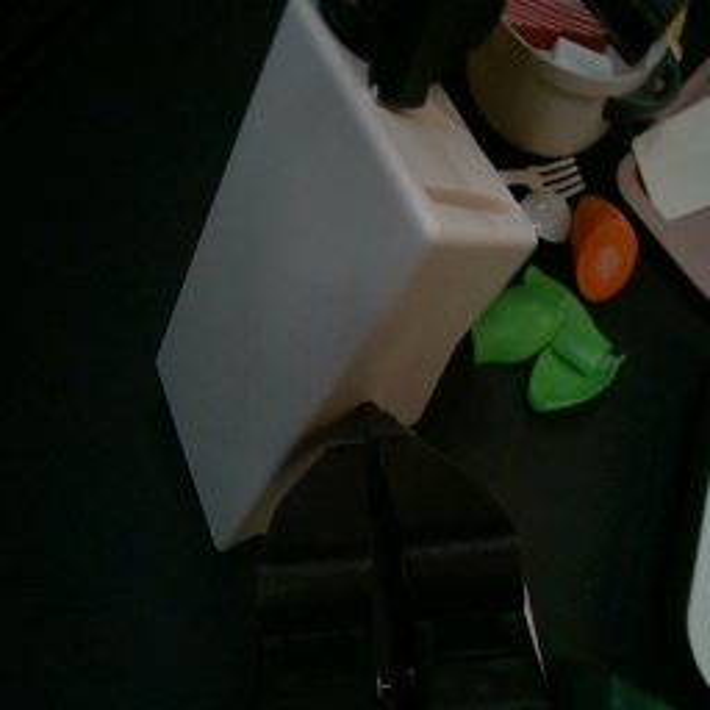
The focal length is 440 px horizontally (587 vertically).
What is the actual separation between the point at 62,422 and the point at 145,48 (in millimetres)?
177

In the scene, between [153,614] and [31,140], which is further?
[31,140]

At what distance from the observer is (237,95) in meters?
0.256

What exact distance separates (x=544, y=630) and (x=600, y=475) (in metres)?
0.161

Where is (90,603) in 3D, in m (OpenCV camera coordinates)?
(-0.106, 0.073, 0.172)

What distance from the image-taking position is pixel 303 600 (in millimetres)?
69

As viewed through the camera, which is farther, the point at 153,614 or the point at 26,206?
the point at 26,206

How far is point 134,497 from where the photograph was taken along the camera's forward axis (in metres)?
0.185

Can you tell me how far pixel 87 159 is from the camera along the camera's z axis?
23.4 cm

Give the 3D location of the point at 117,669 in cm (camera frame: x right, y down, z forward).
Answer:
(-9.2, 9.0, 16.6)

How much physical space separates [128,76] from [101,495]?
0.184 metres

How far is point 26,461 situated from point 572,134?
29.9 centimetres

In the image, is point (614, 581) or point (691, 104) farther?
point (691, 104)

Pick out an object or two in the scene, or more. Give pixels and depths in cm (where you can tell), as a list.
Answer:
- pale knife block (320, 278)
- green lumps (544, 339): 21.7 cm
- white bowl (544, 79): 22.2 cm

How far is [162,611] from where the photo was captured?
6.82 inches

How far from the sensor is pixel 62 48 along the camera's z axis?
25.5cm

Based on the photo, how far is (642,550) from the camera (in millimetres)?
197

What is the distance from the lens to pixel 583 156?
0.865 ft
